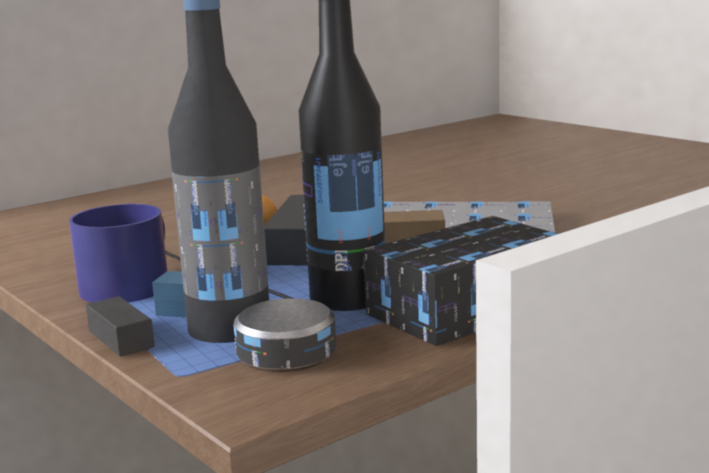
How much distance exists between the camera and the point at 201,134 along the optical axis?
78.7 centimetres

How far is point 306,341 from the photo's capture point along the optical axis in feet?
2.525

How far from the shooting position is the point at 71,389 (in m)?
1.453

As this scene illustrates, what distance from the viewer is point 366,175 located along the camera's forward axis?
872 mm

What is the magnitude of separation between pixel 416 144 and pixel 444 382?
912 millimetres

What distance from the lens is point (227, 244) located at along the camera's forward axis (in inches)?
32.10

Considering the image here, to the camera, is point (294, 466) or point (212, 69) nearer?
point (212, 69)

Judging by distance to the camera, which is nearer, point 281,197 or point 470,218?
point 470,218

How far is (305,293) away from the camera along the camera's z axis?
95.4cm

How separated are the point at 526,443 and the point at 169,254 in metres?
0.727

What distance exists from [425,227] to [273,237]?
16.4 cm

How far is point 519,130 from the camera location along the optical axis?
1.735 meters

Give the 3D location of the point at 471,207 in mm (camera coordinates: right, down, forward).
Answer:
(142, -36, 1163)

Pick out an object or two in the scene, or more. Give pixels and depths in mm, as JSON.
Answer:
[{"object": "box", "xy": [437, 276], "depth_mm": 796}, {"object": "bottle", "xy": [216, 185], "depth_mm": 799}]

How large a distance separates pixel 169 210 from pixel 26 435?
428 millimetres

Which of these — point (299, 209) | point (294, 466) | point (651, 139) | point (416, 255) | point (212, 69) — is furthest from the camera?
point (294, 466)

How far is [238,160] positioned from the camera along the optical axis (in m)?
0.802

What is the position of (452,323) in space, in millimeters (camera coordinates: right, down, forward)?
(84, 74, 818)
